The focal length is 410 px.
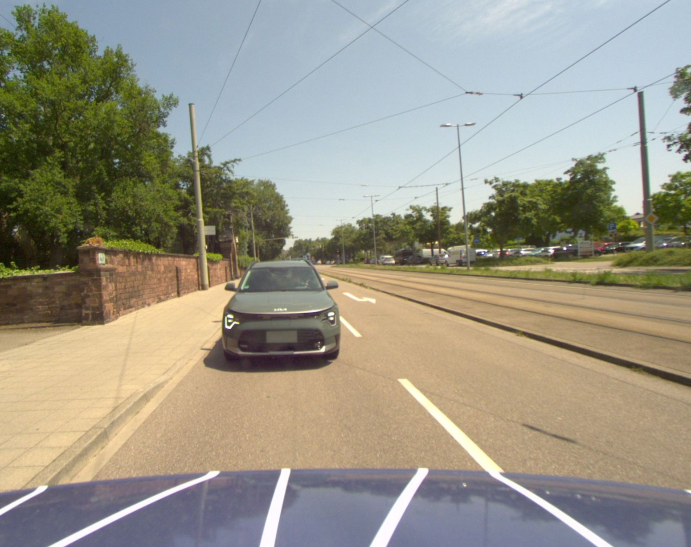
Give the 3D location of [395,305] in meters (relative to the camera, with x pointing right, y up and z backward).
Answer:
(1.59, -1.12, -14.54)

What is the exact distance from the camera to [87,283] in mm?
9663

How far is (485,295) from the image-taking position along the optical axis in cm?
1644

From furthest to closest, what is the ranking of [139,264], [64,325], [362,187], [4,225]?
[4,225] → [362,187] → [139,264] → [64,325]

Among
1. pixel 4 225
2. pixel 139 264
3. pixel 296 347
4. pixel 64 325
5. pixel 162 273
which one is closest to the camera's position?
pixel 296 347

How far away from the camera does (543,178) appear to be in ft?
260

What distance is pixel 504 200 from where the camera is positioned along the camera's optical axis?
136 ft

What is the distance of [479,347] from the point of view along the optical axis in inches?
306

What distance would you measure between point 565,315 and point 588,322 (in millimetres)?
1103

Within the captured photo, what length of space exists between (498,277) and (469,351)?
1633 centimetres

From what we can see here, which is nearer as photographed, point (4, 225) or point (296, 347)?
point (296, 347)

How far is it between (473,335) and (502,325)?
111 centimetres

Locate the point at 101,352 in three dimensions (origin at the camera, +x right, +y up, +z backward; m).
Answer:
(-4.79, -1.54, -7.31)

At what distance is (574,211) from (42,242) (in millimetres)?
51426

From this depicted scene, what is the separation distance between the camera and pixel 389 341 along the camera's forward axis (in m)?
8.40

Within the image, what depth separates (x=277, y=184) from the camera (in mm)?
78430

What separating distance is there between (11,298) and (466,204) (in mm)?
26036

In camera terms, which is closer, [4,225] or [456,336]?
[456,336]

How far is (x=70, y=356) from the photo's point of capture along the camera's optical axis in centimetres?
690

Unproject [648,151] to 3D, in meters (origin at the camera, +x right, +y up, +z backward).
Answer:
(17.75, 7.33, -27.24)

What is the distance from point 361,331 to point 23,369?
661 centimetres

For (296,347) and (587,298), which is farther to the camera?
(587,298)

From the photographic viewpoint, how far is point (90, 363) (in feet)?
21.0
